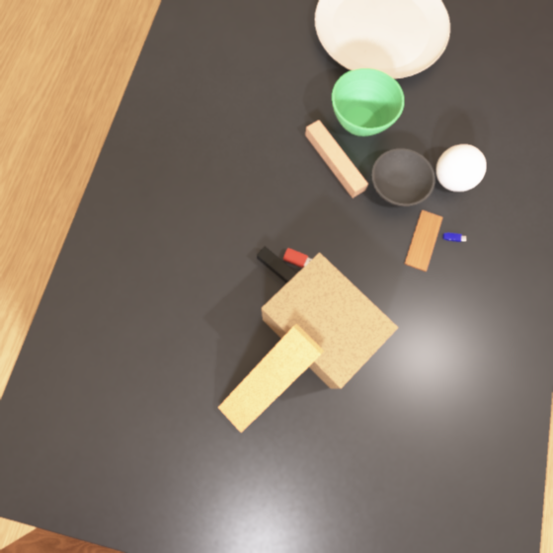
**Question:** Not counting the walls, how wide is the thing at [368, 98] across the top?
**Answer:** Around 0.10 metres.

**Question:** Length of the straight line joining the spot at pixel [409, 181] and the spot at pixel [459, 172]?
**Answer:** Around 0.08 metres.

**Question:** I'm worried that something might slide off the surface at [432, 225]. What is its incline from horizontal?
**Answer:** Around 0°.

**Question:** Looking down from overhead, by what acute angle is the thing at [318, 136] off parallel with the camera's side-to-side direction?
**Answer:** Around 57°.

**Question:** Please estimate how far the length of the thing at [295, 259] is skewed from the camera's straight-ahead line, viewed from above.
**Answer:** Around 70°.

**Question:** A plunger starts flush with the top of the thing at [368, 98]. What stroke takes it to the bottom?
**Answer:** Around 0.05 metres.

